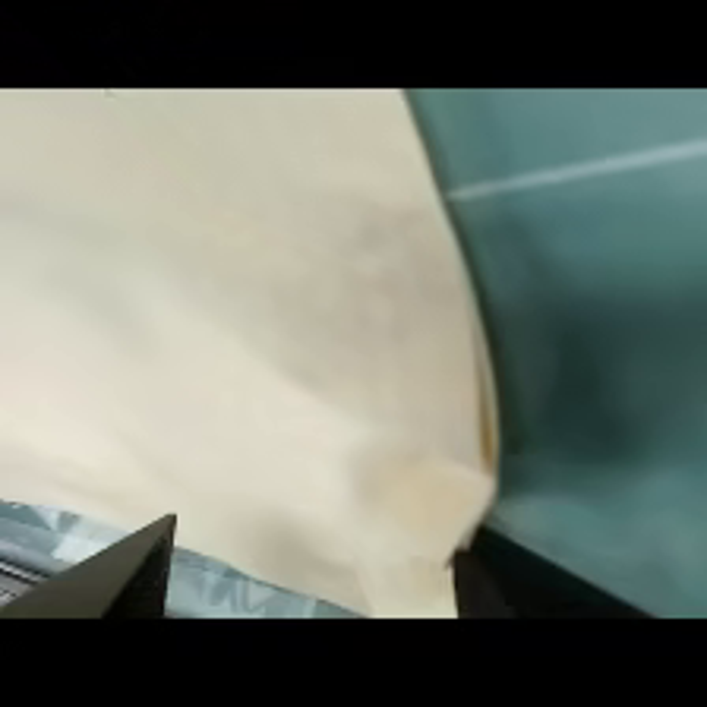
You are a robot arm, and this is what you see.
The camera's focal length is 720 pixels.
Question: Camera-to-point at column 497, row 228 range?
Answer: 12.4 centimetres

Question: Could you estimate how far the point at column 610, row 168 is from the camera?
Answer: 10.8 centimetres

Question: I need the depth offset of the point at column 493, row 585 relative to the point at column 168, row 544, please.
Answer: -2.6 centimetres

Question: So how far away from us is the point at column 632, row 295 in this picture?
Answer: 12.1 centimetres

